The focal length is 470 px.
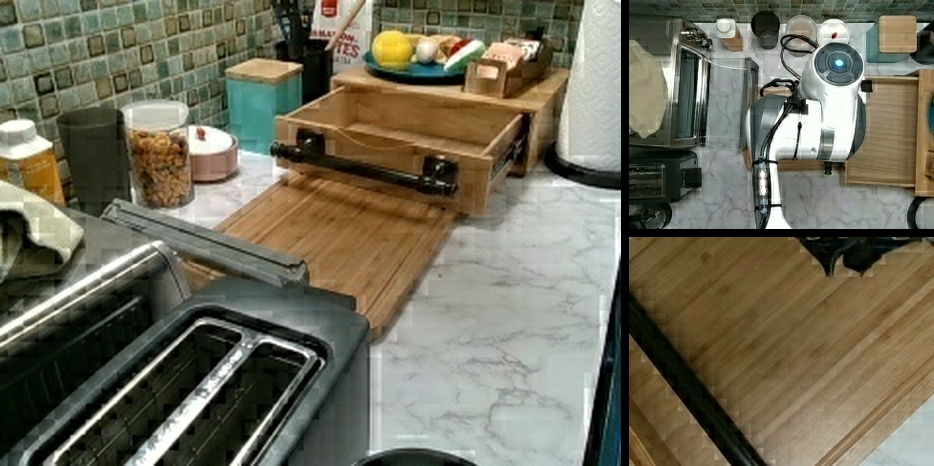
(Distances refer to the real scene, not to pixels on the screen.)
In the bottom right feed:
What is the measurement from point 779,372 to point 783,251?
115mm

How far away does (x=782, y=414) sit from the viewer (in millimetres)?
417

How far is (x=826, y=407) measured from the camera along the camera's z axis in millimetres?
418

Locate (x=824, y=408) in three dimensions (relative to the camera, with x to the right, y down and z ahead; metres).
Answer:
(0.038, 0.051, 0.418)

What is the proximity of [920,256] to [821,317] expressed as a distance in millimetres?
109

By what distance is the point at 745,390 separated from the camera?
0.42 metres

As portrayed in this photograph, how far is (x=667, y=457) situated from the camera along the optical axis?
1.233 ft

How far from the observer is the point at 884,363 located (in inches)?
16.80

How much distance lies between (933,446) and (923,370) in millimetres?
67

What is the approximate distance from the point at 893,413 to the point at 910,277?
12.6 centimetres

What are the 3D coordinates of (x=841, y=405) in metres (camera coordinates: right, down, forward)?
(0.053, 0.048, 0.419)

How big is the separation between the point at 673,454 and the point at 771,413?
93mm

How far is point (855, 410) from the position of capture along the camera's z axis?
1.373 feet

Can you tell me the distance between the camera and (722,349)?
42.6 cm

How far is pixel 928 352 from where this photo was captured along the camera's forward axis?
0.43m

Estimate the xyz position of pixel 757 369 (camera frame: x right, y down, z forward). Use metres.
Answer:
(-0.021, 0.016, 0.424)

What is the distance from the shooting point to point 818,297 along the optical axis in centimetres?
43.7

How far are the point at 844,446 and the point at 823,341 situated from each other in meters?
0.10
